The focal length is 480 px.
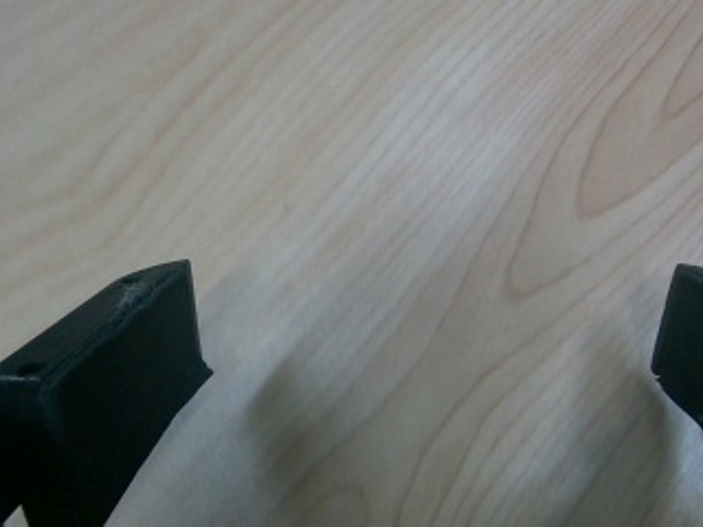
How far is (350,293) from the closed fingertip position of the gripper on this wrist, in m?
0.018

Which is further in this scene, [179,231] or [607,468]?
[179,231]

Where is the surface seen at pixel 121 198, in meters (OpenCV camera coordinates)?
(-0.067, -0.019, 0.144)

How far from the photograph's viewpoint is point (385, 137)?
0.136 m

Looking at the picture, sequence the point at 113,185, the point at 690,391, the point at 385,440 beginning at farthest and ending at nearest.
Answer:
the point at 113,185 → the point at 385,440 → the point at 690,391

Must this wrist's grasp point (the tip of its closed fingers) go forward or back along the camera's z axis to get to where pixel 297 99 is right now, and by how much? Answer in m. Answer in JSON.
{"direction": "forward", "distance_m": 0.036}

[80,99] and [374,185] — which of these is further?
[80,99]

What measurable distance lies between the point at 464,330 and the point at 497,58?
0.086m

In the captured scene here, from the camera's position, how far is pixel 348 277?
0.119 m

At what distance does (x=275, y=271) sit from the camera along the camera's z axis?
12.4 centimetres

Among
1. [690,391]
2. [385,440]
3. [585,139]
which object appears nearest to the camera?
[690,391]

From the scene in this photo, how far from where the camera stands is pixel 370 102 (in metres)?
0.143

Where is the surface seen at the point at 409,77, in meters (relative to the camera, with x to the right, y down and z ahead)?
(0.018, -0.056, 0.144)

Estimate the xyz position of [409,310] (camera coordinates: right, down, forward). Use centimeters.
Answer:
(1.4, 1.1, 11.3)

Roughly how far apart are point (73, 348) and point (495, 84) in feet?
0.409

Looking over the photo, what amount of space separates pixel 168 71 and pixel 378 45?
2.83 inches

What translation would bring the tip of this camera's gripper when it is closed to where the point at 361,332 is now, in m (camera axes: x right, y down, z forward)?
(-0.015, 0.009, 0.000)

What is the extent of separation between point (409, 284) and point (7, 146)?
0.464 feet

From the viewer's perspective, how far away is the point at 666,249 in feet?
0.353

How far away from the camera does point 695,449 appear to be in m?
0.090

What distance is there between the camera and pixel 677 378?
0.079 metres

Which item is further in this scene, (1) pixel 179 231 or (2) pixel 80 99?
(2) pixel 80 99

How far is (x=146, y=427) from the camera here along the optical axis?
7.7 cm

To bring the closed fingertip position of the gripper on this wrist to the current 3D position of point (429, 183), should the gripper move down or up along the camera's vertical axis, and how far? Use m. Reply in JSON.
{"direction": "up", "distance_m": 0.029}

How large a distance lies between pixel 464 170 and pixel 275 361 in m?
0.069

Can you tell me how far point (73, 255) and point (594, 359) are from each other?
137 mm

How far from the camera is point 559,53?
0.453 ft
